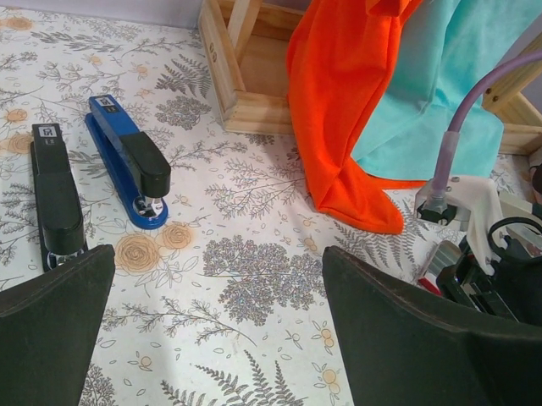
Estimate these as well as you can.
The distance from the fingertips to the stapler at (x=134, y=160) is eighteen centimetres.
